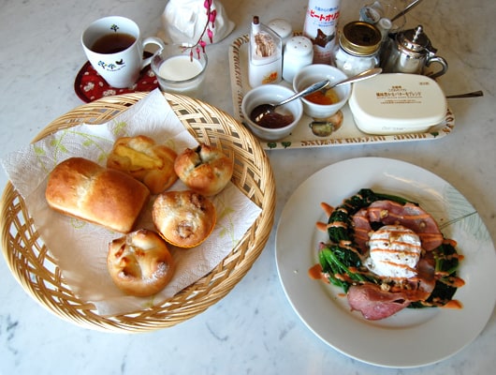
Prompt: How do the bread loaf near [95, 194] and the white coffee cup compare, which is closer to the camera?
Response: the bread loaf

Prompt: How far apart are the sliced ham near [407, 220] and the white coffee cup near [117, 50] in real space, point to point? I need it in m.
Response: 0.468 meters

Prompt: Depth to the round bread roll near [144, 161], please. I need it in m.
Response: 0.690 meters

